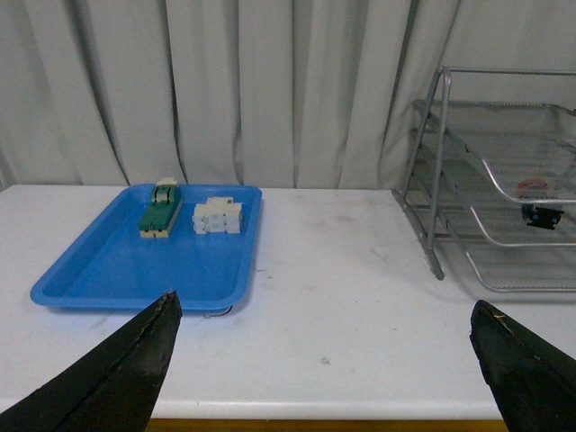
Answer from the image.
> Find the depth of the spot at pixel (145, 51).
Its depth is about 58.8 centimetres.
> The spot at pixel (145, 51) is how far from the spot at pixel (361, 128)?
It comes to 39.2 centimetres.
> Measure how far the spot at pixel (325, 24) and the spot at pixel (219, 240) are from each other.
Best guess: 38.1 centimetres.
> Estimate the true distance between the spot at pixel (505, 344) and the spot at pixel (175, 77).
Looks like 64.5 centimetres.
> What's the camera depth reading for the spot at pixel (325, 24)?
56.1 centimetres from the camera.
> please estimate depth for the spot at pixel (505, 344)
8.4 centimetres.
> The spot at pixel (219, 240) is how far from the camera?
58.4 centimetres, roughly.
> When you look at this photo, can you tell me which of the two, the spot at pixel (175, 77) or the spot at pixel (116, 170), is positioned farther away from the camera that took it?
Probably the spot at pixel (116, 170).
